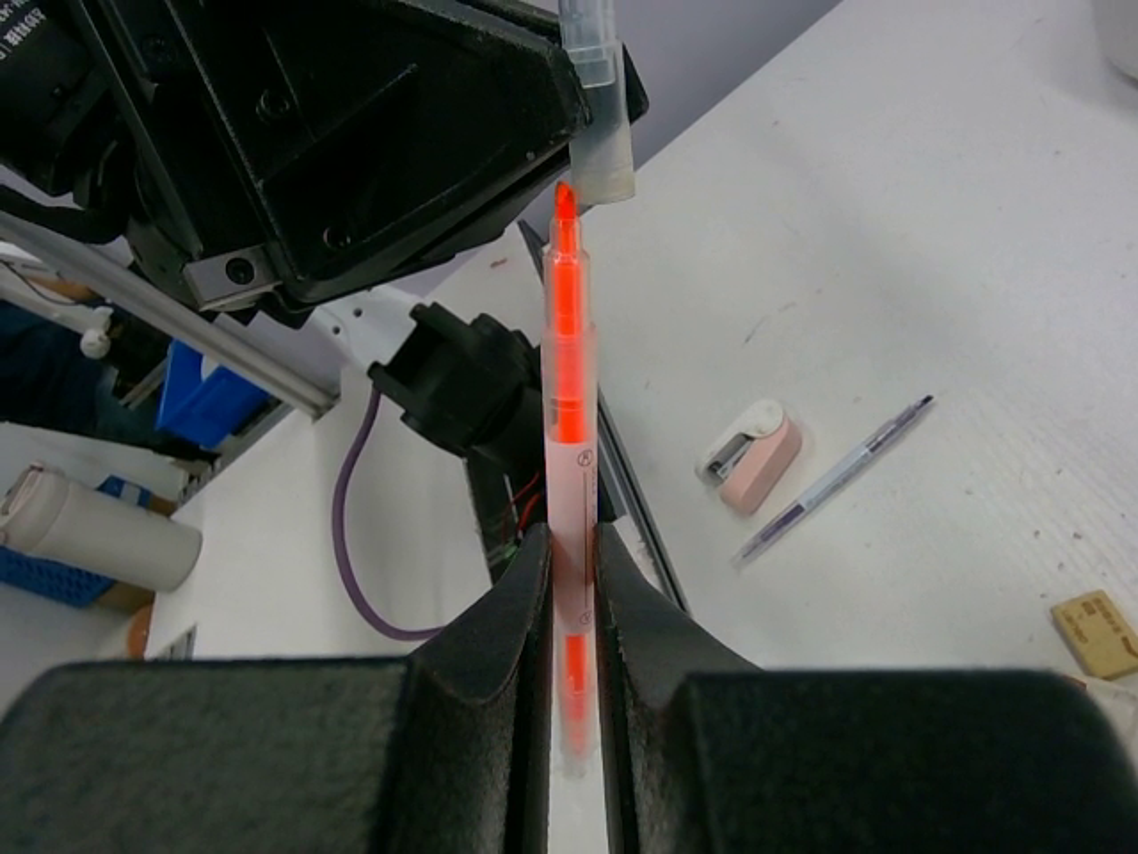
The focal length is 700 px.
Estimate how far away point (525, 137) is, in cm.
13.8
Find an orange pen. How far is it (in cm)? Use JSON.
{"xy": [566, 358], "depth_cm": 12.2}
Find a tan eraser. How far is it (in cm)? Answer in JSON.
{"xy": [1097, 632], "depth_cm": 28.5}
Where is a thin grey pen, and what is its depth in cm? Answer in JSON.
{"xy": [836, 481], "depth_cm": 39.3}
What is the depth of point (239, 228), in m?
0.162
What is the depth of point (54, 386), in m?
1.370
